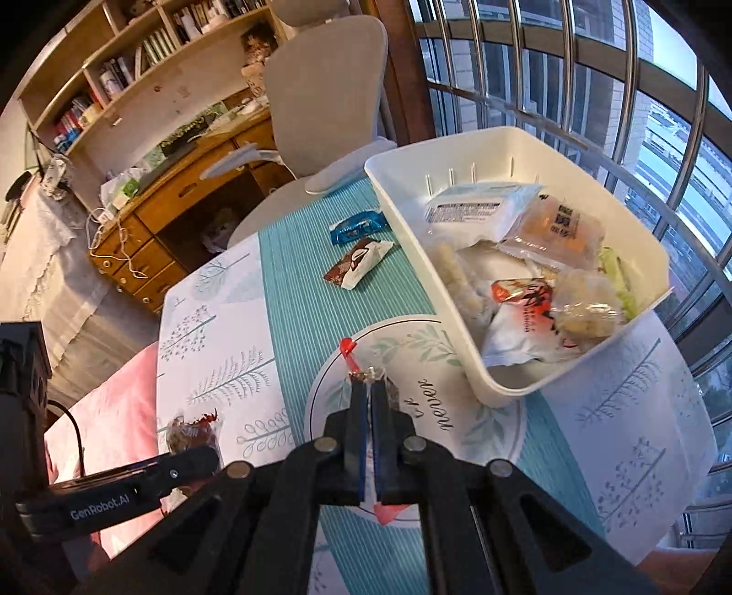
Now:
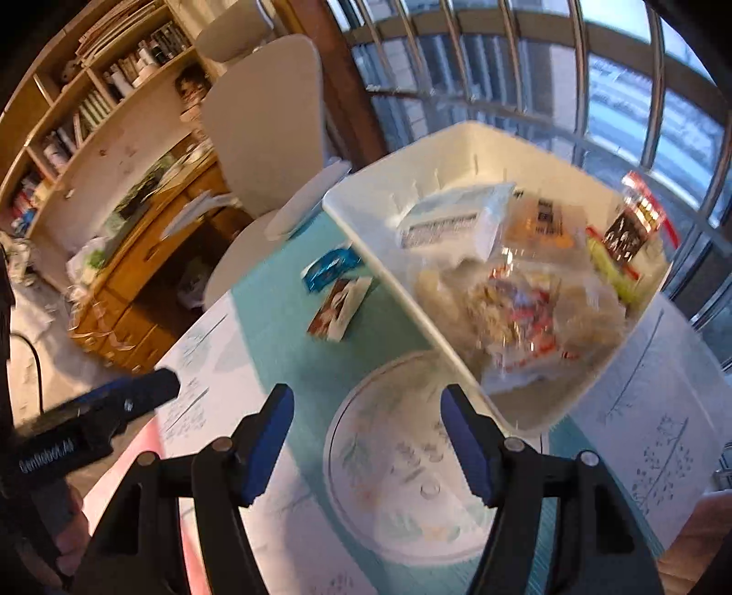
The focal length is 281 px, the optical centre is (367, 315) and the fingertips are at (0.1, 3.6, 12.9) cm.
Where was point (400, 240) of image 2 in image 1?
[427, 215]
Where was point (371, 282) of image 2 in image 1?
[392, 245]
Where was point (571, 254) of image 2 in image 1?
[581, 256]
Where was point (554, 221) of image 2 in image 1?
[570, 225]
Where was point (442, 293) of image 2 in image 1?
[455, 264]
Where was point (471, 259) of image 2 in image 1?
[487, 240]
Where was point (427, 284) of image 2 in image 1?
[444, 255]
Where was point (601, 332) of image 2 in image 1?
[596, 324]
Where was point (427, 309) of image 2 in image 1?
[441, 274]
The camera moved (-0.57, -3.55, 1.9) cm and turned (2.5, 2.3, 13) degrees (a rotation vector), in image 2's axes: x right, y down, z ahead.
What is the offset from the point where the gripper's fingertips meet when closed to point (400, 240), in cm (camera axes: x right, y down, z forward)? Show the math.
Match in image 1: (427, 215)
Lens distortion: too large to triangulate
Depth by eye ≈ 31.3 cm
Right of the camera ≈ 3.9 cm
Down from the camera ≈ -8.6 cm
Offset = (right, down, depth) - fingertips = (3.9, -8.6, 31.3) - (0.1, 3.6, 12.9) = (3.8, -12.2, 18.4) cm
If I closed now, would that point be between the fingertips? no
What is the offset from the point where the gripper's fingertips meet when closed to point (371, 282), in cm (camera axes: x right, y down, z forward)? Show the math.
Match in image 1: (392, 245)
Lens distortion: small
Without the rotation = (392, 245) rotated by (-2.5, -2.3, -13) degrees = (366, 255)
Shift in y = 255 - 282 = -27 px
Pixels from centre = 255 - 315 = -60 px
Depth = (focal length · move down - pixels from centre · move ahead) / shift = (281 · (-3.55) - (-60) · 1.9) / (-27) = (-997.55 - (-114)) / (-27) = -883.55 / (-27) = 32.7 cm
Right of the camera = (x - centre x) · depth / focal length = (371 - 367) · 32.7 / 281 = 0.5 cm
Down from the camera = (y - centre y) · depth / focal length = (282 - 315) · 32.7 / 281 = -3.8 cm
Offset = (right, down, depth) - fingertips = (0.5, -3.8, 32.7) - (0.1, 3.6, 12.9) = (0.4, -7.4, 19.8) cm
If I closed now, would that point be between the fingertips? no
